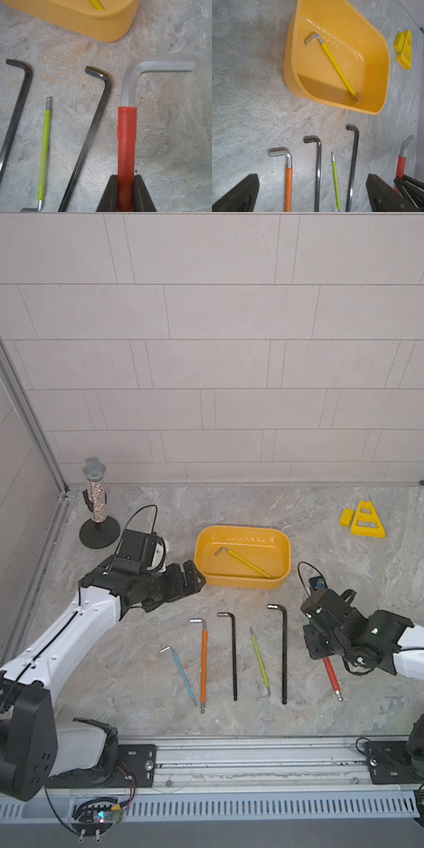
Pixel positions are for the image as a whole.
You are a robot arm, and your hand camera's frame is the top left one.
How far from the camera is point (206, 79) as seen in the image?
167 mm

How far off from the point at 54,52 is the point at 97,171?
191mm

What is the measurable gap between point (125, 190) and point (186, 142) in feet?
0.44

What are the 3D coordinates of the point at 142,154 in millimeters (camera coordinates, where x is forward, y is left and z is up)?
(172, -56, -69)

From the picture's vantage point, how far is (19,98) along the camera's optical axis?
0.688ft

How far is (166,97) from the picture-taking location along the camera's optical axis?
0.17 m

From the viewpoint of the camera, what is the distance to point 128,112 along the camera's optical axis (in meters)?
0.08

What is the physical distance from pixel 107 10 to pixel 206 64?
0.17 m

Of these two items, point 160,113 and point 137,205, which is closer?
point 137,205

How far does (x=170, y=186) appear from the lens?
160 mm

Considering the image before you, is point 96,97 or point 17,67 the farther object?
point 17,67

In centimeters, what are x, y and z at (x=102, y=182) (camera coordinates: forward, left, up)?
(17.8, 0.3, -10.7)

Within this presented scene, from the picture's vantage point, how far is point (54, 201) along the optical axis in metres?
0.19

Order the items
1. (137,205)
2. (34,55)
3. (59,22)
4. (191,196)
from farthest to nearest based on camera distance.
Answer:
(34,55)
(59,22)
(191,196)
(137,205)

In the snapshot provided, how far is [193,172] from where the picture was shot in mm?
156

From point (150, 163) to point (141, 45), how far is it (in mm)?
175

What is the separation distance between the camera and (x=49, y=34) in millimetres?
221
